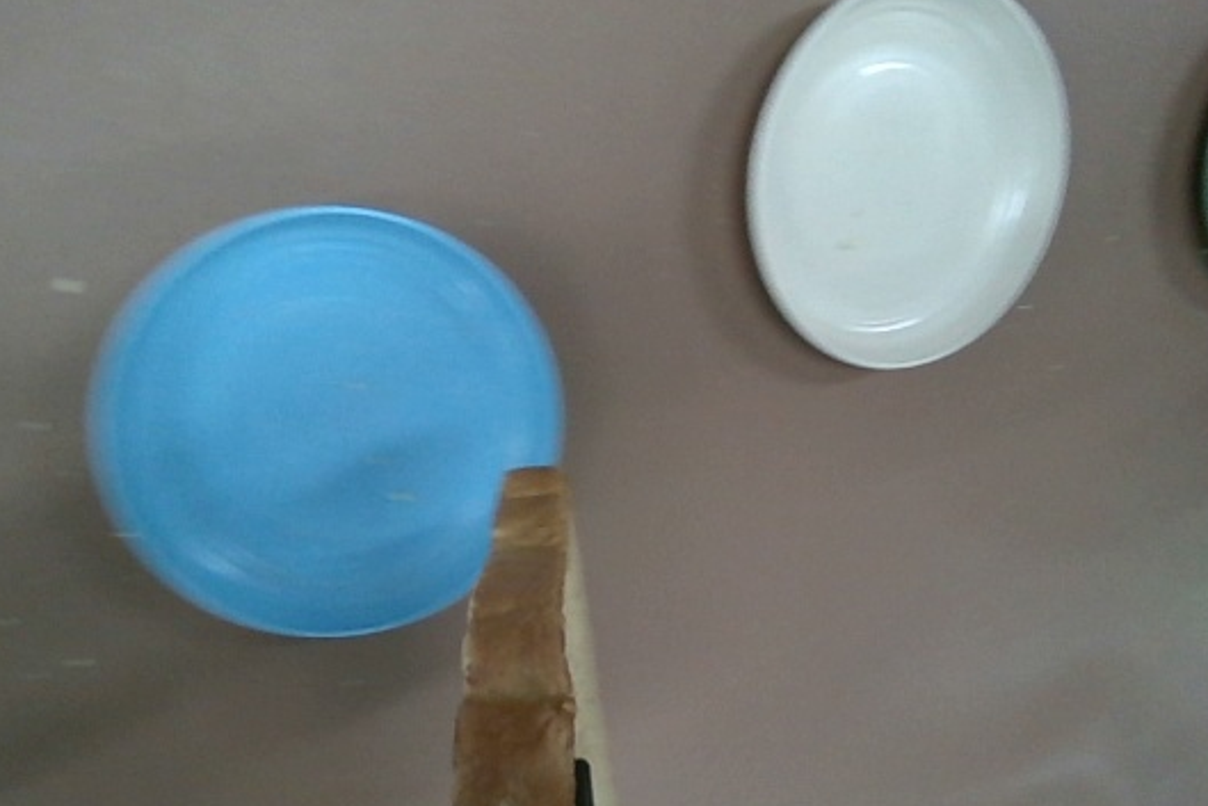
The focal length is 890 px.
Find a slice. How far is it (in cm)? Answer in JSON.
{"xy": [519, 672], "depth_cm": 13.6}
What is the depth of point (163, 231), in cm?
36.9
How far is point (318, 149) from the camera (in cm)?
38.1
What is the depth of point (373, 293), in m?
0.40
